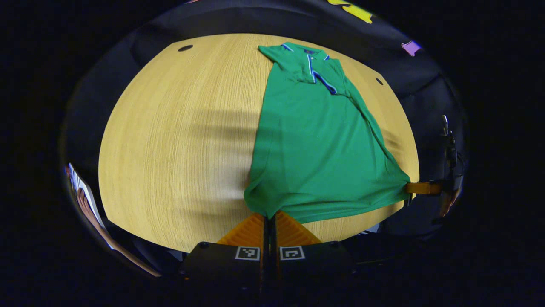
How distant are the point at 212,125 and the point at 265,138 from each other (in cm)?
9.0

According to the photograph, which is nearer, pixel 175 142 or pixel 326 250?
pixel 326 250

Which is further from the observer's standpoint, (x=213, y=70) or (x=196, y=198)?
(x=213, y=70)

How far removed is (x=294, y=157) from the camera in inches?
8.92

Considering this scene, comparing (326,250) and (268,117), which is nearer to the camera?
(326,250)

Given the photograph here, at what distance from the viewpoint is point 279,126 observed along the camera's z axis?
236 millimetres

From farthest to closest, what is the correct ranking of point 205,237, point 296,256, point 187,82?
point 187,82, point 205,237, point 296,256

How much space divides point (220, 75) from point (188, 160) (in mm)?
199

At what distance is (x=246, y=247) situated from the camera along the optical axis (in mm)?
68

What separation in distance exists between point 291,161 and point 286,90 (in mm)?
168

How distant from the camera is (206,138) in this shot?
19.2 centimetres

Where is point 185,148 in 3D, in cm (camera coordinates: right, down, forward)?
(-13.2, -1.4, 18.1)

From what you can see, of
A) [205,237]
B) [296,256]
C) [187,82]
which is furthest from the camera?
[187,82]

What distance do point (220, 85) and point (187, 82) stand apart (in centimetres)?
7.6

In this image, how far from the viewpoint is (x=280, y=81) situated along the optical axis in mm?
254

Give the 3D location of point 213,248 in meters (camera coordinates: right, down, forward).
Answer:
(-0.037, 0.068, 0.063)

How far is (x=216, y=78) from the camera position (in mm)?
214

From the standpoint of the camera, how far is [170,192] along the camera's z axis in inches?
6.38

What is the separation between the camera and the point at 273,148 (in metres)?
0.224

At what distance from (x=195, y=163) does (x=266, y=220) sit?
138 mm

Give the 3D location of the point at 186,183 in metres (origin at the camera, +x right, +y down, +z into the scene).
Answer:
(-0.128, 0.047, 0.172)

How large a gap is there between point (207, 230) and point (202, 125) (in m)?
0.191

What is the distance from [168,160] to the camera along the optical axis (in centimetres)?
17.0
